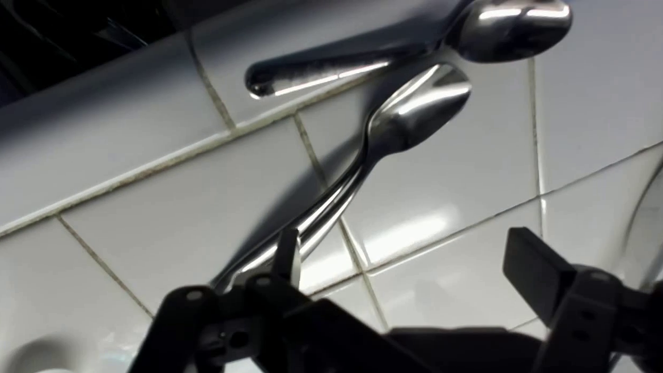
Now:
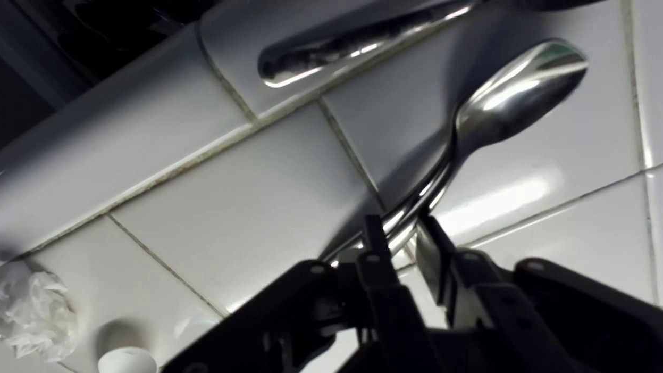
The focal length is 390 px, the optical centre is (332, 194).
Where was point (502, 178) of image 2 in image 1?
[438, 196]
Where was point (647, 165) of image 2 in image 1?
[541, 191]
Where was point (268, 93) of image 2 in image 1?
[250, 105]
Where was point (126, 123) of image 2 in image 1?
[100, 119]
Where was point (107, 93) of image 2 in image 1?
[83, 88]
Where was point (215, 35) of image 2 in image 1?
[208, 46]
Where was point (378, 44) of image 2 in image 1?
[353, 72]
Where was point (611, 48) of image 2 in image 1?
[520, 97]
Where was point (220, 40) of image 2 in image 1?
[213, 50]
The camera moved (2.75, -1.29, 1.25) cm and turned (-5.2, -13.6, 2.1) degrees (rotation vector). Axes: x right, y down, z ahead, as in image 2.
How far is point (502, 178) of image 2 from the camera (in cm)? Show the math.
Match in image 1: (438, 196)
Lens distortion: small
Corrected for the turn = (438, 196) rotated by (5.2, 13.6, -2.1) degrees = (547, 153)
Shift in x = 547 - 502 = 45 px
Pixels from centre = 547 - 332 = 215 px
Depth = (focal length * move right - pixels from centre * move ahead) / shift = (390 * 2.75 - 215 * 1.25) / 45 = (1072.5 - 268.75) / 45 = 803.75 / 45 = 17.9 cm
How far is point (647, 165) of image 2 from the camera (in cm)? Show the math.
Match in image 1: (541, 191)
Lens distortion: small
Corrected for the turn = (541, 191) rotated by (5.2, 13.6, -2.1) degrees = (682, 140)
Shift in x = 682 - 647 = 35 px
Pixels from centre = 682 - 332 = 350 px
Depth = (focal length * move right - pixels from centre * move ahead) / shift = (390 * 2.75 - 350 * 1.25) / 35 = (1072.5 - 437.5) / 35 = 635 / 35 = 18.1 cm
